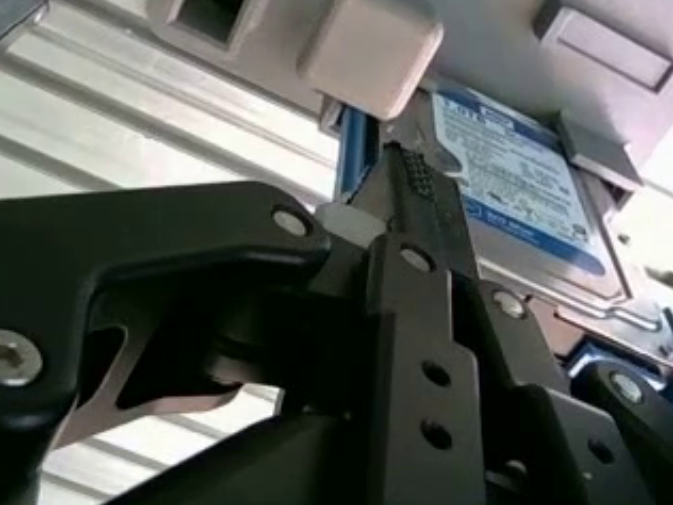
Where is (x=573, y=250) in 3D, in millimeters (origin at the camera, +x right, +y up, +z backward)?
(74, 1, -261)

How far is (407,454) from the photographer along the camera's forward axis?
0.260 ft

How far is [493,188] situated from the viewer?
10.66 inches

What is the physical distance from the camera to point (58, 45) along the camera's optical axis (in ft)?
1.17

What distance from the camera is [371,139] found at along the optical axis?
272mm

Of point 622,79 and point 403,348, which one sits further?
point 622,79

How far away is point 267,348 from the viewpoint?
0.377 ft

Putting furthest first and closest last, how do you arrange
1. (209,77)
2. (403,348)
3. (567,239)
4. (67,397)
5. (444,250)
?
(209,77) > (567,239) > (444,250) > (403,348) > (67,397)

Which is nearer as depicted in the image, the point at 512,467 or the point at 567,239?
the point at 512,467

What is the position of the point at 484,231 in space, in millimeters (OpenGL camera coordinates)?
(43, 6, -243)

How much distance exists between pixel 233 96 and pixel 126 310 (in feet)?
0.92

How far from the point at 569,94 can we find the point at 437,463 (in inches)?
11.61

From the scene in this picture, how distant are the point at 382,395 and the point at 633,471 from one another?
0.03 metres

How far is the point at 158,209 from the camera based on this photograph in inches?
4.11

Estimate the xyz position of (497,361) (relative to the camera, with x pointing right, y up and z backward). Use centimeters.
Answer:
(2.1, -1.4, -11.1)

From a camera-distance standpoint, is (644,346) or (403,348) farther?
(644,346)

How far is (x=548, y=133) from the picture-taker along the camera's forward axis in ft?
1.13

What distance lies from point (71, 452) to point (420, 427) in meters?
0.44

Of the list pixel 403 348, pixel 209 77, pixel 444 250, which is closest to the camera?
pixel 403 348

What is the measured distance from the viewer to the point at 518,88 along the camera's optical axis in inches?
13.74

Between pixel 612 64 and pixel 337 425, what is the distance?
28.2 cm

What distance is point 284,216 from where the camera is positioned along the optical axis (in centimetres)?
11.8
